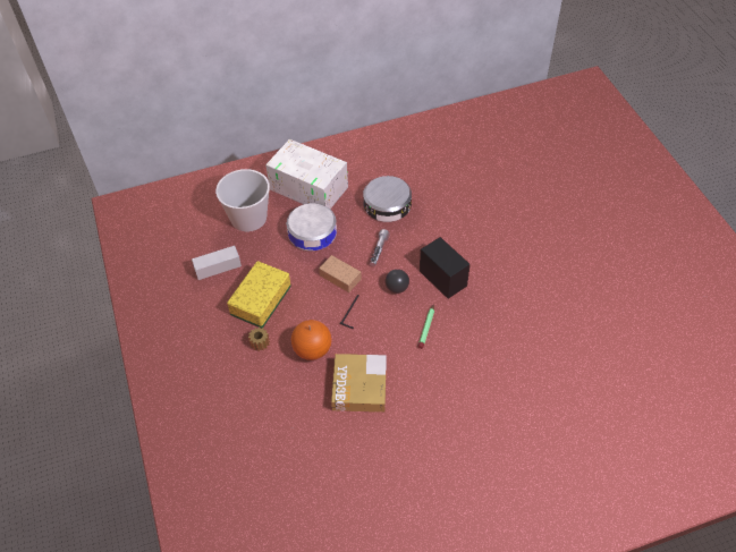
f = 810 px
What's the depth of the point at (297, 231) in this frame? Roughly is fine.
The depth is 1.4 m.
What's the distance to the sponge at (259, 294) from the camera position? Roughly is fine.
Roughly 1.3 m from the viewpoint.
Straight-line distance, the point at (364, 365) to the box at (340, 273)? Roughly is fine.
Just about 0.2 m.
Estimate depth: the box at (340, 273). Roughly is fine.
I'd estimate 1.3 m.
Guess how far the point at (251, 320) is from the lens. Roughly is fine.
About 1.3 m.
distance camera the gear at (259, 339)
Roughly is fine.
It's roughly 1.3 m from the lens.
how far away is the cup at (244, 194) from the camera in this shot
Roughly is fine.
1.4 m.
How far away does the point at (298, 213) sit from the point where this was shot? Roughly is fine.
I'd say 1.4 m.
